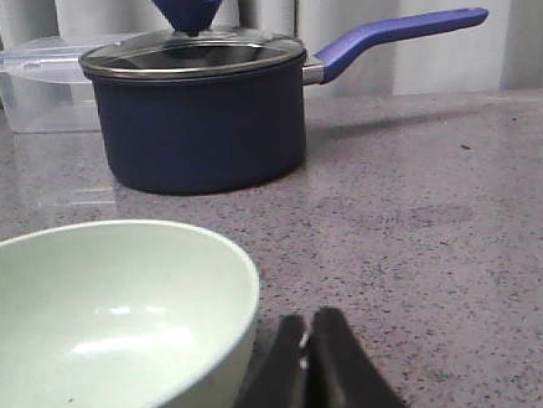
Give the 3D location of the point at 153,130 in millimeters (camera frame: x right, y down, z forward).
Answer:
(-79, -49, 413)

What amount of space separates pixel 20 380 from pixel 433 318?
175 mm

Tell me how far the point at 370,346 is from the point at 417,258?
81 millimetres

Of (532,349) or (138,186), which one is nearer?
(532,349)

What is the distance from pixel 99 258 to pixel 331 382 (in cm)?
19.8

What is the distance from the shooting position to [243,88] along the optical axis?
0.403 meters

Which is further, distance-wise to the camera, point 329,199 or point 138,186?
point 138,186

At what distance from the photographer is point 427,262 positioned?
1.069 ft

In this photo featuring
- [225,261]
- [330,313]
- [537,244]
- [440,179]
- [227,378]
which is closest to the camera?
[330,313]

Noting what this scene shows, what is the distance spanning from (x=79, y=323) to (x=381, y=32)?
347 mm

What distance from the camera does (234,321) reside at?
0.758 feet

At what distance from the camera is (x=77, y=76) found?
57.5 cm

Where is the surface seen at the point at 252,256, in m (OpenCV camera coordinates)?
(-0.011, 0.030, 0.349)

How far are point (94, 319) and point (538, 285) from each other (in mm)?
207

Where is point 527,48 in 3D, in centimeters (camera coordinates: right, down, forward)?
(28.1, -17.0, 65.6)

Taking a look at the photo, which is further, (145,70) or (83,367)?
(145,70)

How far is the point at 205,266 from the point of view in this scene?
25.0 cm

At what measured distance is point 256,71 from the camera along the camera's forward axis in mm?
403

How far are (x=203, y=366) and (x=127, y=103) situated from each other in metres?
0.276

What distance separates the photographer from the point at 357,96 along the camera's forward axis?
2.260 ft

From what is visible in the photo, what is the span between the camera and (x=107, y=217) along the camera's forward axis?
415 mm

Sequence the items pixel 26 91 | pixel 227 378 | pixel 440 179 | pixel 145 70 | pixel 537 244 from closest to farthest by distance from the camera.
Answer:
pixel 227 378 → pixel 537 244 → pixel 145 70 → pixel 440 179 → pixel 26 91

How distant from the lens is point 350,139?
1.733ft
